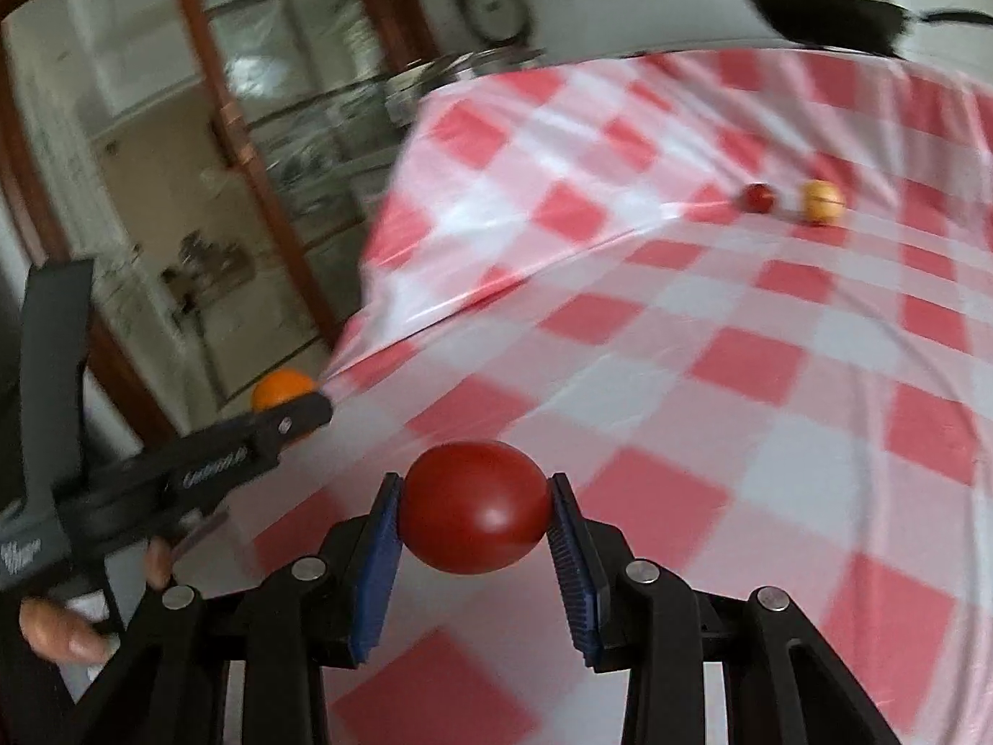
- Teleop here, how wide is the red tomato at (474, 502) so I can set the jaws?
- ~38 mm.
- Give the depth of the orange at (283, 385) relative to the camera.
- ~217 mm.
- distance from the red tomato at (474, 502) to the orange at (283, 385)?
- ~155 mm.
